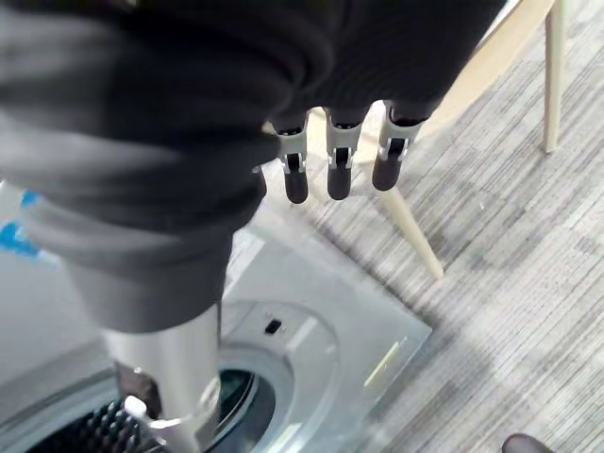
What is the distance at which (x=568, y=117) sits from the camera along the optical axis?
0.639m

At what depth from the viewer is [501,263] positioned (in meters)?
0.593

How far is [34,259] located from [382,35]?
0.184 m

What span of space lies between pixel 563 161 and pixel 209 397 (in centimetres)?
81.2

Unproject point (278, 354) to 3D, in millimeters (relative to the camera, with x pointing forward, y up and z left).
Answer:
(317, -121, 9)

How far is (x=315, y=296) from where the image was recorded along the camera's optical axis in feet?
1.015

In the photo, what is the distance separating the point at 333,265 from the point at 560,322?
471mm

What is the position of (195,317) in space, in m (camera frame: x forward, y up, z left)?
(0.072, -0.019, 0.022)

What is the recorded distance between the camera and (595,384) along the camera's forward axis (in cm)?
44.8

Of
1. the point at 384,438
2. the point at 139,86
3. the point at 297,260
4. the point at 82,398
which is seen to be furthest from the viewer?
the point at 384,438

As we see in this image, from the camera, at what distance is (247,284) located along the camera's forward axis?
0.830 feet

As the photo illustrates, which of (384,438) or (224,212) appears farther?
(384,438)

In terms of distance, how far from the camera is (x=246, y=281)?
0.252m

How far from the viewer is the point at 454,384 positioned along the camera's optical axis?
548 mm

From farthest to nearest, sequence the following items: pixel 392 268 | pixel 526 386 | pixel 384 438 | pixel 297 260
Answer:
1. pixel 392 268
2. pixel 384 438
3. pixel 526 386
4. pixel 297 260

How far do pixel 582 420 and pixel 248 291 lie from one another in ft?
1.842

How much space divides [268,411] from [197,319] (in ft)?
1.118

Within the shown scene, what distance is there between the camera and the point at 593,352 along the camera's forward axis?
46.5 cm

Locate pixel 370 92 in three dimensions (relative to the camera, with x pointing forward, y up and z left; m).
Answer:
(0.081, 0.040, -0.022)

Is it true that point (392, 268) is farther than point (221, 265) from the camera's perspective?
Yes

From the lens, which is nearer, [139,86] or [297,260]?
[139,86]

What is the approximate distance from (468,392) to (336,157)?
0.568m

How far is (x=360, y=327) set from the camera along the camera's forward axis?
15.24 inches
